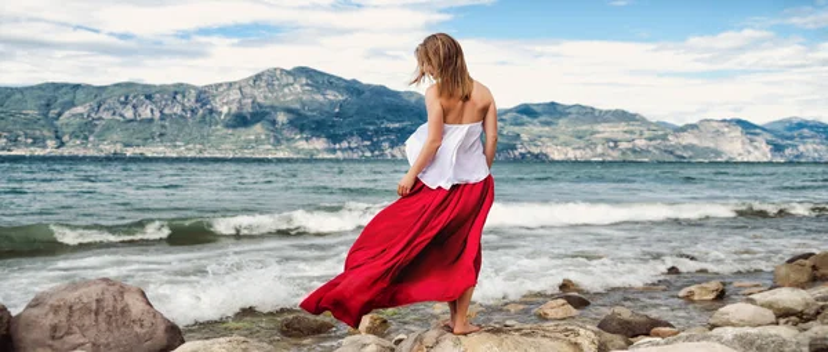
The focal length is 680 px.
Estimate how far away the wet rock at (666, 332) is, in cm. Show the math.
Edge pixels: (649, 332), (679, 332)
True size ≈ 35.5 cm
Apparent size = 679 - 649 = 30 px
Depth = focal length * true size / apparent size = 680 * 35.5 / 30 = 804.7 cm
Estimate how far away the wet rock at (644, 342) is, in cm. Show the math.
Edge pixels: (630, 345), (662, 341)
True size ≈ 32.2 cm
Apparent size = sqrt((662 - 630)^2 + (345 - 341)^2) = 32 px
Depth = focal length * true size / apparent size = 680 * 32.2 / 32 = 684.3 cm
